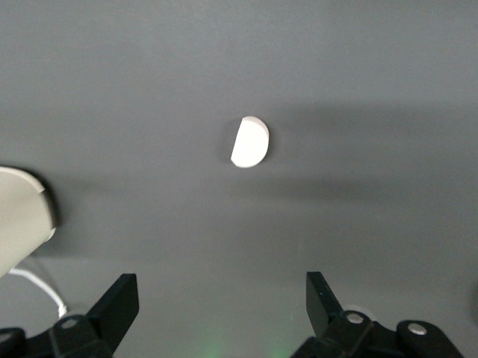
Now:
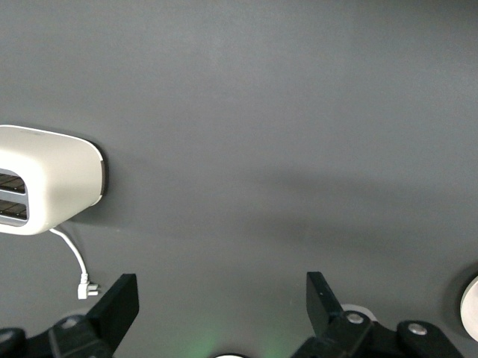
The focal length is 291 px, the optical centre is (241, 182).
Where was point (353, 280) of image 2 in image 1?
[361, 285]
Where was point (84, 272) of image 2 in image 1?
[61, 305]
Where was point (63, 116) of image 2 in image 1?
out of view
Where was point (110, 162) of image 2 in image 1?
[55, 189]
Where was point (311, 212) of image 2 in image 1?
[302, 219]
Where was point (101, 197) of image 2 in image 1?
[54, 230]
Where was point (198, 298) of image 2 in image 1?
[189, 319]
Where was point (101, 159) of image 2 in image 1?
[40, 189]
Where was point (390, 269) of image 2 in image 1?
[404, 270]
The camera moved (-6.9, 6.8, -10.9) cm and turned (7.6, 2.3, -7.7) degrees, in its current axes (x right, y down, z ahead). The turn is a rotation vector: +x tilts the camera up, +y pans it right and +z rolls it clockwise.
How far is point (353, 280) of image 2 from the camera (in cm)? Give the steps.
In image 1: (361, 285)
Lens distortion: small
With the camera's turn undone = (361, 285) rotated by (-7.6, -2.3, 7.7) degrees = (336, 344)
Parallax in y = 344 - 280 = 64 px
Pixels from centre = 344 - 182 = 162 px
Depth = (focal length * move down - pixels from centre * move ahead) / parallax = (291 * 6.8 - 162 * (-10.9)) / 64 = (1978.8 - (-1765.8)) / 64 = 3744.6 / 64 = 58.5 cm
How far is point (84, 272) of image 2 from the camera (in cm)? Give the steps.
In image 1: (61, 305)
Lens distortion: small
With the camera's turn undone = (61, 305) rotated by (-7.6, -2.3, 7.7) degrees = (13, 328)
Parallax in x = 13 - 84 = -71 px
Pixels from centre = 13 - 241 = -228 px
Depth = (focal length * move right - pixels from centre * move ahead) / parallax = (291 * (-6.9) - (-228) * (-10.9)) / (-71) = (-2007.9 - 2485.2) / (-71) = -4493.1 / (-71) = 63.3 cm
